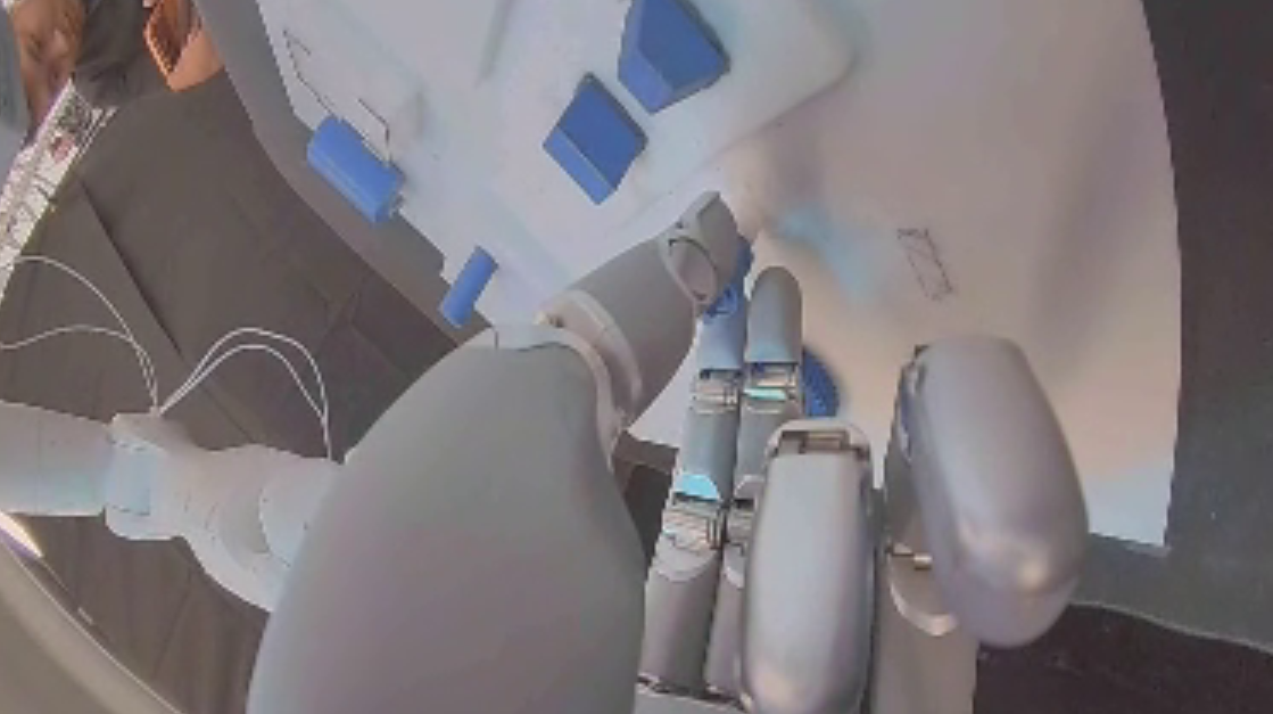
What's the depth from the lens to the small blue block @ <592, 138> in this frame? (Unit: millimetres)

About 114 millimetres.

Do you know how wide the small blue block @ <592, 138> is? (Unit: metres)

About 0.022 metres.

